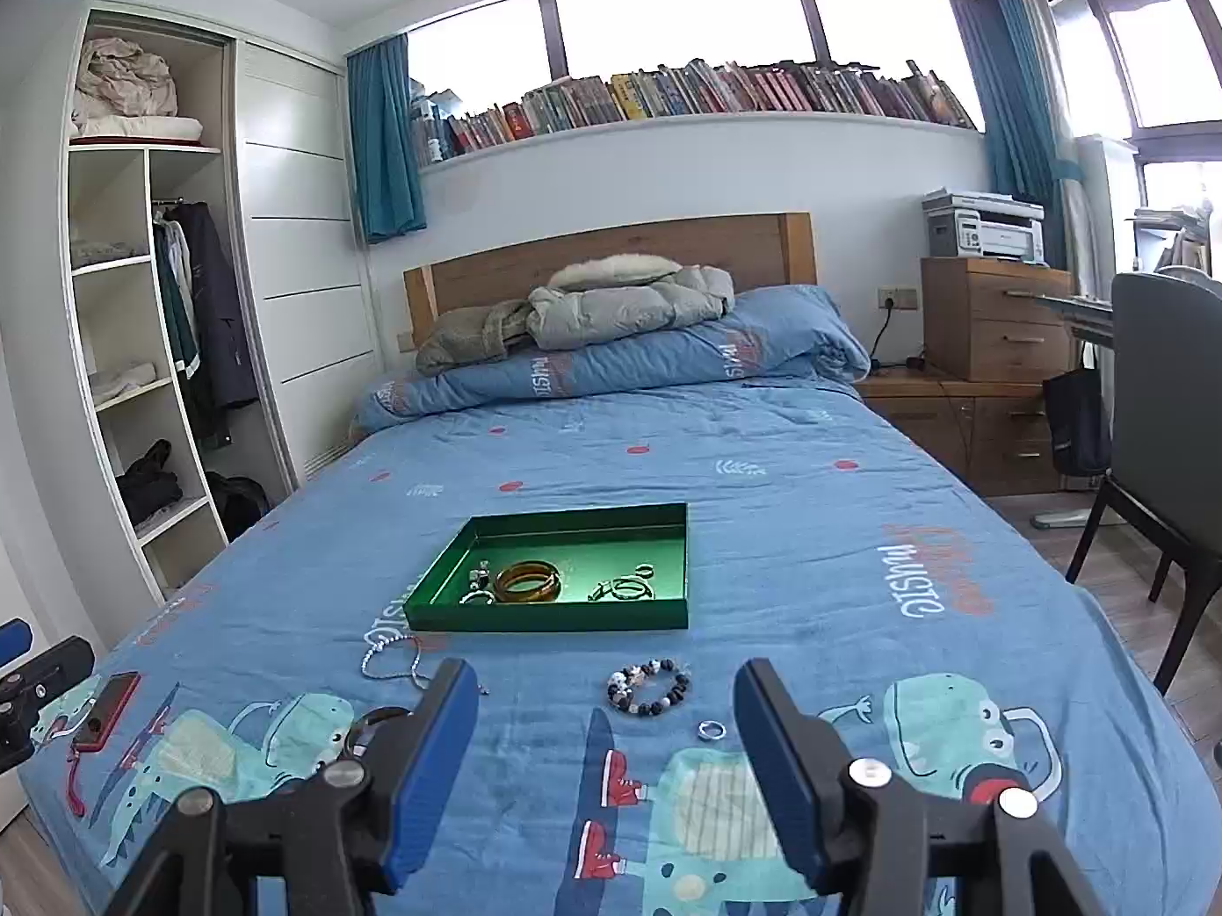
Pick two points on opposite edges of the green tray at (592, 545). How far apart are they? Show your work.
Actual span ≈ 30.9 cm
Opposite edges: (428, 571), (685, 566)
Span in the image = √((685 - 428)² + (571 - 566)²) = 257 px
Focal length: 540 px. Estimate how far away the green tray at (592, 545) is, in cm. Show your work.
Depth = focal length × actual span / span in the image = 540 × 30.9 / 257 = 64.9 cm
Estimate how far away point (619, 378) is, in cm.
149.6
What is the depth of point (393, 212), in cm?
177.2
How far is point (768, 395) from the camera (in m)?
1.32
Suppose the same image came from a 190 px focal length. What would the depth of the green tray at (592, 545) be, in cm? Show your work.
Depth = focal length × actual span / span in the image = 190 × 30.9 / 257 = 22.8 cm
